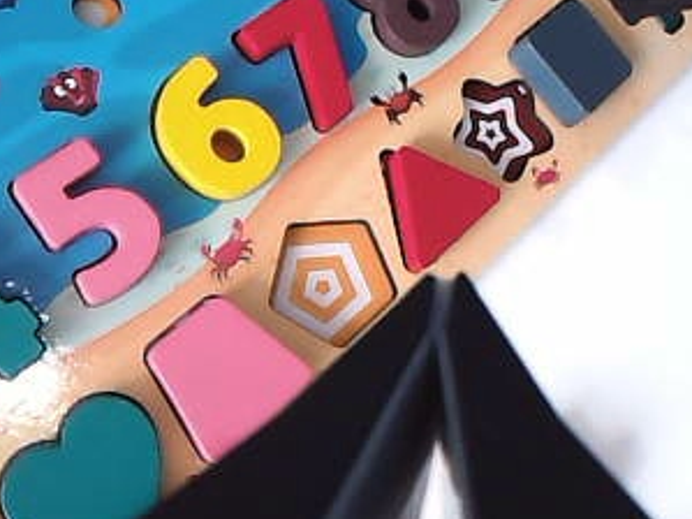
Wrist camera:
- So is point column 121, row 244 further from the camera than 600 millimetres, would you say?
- no
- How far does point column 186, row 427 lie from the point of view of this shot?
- 295 millimetres
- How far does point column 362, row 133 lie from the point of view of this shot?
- 329 millimetres
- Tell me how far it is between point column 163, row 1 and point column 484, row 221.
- 119 millimetres
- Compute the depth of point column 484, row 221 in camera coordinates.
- 334 millimetres
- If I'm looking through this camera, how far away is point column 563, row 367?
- 322 millimetres
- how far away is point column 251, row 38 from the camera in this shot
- 323 millimetres
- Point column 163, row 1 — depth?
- 321 millimetres
